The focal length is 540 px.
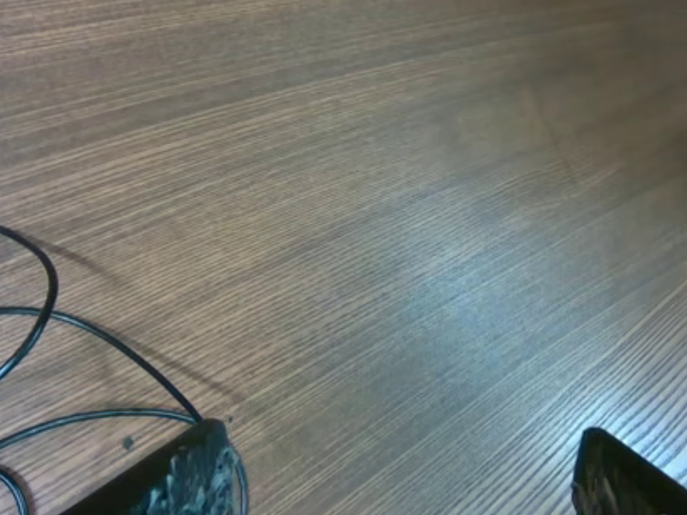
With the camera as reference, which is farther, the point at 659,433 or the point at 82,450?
the point at 659,433

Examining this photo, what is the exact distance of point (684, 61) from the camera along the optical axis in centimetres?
56.0

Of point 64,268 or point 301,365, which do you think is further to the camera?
point 301,365

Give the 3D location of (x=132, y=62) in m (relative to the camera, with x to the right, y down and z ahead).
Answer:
(-0.118, -0.110, 0.321)

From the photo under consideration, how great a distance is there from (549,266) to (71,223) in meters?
0.317

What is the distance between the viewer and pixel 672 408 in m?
0.418

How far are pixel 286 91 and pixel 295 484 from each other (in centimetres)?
23.6

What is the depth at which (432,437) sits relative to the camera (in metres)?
0.331

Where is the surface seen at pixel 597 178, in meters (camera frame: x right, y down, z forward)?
(0.222, -0.070, 0.451)

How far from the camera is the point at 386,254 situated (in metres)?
0.352

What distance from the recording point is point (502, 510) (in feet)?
1.101

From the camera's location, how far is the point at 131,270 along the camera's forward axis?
292 mm

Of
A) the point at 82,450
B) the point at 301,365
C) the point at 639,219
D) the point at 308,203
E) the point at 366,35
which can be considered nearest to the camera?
the point at 82,450

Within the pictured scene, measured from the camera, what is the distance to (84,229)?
29.0 centimetres

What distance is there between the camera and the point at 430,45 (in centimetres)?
41.4

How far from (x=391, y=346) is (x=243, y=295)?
0.314 ft

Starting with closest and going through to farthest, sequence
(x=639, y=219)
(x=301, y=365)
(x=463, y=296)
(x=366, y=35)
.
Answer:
1. (x=301, y=365)
2. (x=463, y=296)
3. (x=366, y=35)
4. (x=639, y=219)

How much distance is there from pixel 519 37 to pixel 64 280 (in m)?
0.394

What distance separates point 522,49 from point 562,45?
5.4 centimetres

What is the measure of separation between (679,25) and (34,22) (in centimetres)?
62.5

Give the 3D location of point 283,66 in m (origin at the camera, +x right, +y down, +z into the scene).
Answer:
(-0.038, -0.124, 0.359)

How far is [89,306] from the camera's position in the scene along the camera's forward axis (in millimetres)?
281

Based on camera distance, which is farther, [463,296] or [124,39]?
[463,296]
